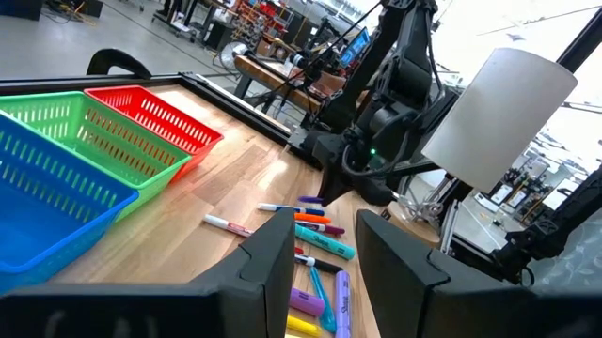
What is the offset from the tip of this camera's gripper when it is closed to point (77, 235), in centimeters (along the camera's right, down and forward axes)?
(-16.2, 2.4, 9.4)

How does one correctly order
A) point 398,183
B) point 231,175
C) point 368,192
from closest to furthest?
1. point 368,192
2. point 231,175
3. point 398,183

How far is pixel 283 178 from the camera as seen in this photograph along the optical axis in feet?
1.984

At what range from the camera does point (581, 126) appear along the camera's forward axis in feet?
12.529

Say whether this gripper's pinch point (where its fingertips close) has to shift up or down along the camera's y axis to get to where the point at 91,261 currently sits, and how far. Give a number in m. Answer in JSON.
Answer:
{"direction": "down", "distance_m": 0.056}

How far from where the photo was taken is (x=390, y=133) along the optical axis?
414 millimetres

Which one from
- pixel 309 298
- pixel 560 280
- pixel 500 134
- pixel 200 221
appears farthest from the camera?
pixel 560 280

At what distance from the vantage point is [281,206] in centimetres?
49.1

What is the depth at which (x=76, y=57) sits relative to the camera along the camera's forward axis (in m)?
2.672

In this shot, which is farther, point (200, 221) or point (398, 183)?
point (398, 183)

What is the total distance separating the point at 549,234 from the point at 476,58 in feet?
14.094

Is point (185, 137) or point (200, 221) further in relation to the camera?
point (185, 137)

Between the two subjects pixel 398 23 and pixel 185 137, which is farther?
pixel 398 23

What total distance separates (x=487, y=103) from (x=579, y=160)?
4613 millimetres

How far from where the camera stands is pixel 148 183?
0.273 m

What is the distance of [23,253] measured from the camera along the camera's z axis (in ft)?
0.747

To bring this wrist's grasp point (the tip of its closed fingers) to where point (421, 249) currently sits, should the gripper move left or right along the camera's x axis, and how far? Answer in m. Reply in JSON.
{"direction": "right", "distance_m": 0.019}

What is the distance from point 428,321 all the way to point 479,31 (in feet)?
16.726

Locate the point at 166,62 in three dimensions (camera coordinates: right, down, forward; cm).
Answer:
(-165.0, -131.6, 364.4)

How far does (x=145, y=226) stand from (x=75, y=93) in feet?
0.573

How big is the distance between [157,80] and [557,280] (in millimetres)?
2707

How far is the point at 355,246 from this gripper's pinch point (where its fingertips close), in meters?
0.432

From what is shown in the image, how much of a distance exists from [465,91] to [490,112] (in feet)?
0.254

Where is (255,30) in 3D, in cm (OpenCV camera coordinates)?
(-68.5, -203.0, 435.8)

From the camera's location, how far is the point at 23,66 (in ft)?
6.847

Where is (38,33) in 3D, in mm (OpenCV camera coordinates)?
(-2337, -1221, 2660)

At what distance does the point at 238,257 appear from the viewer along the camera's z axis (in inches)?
2.68
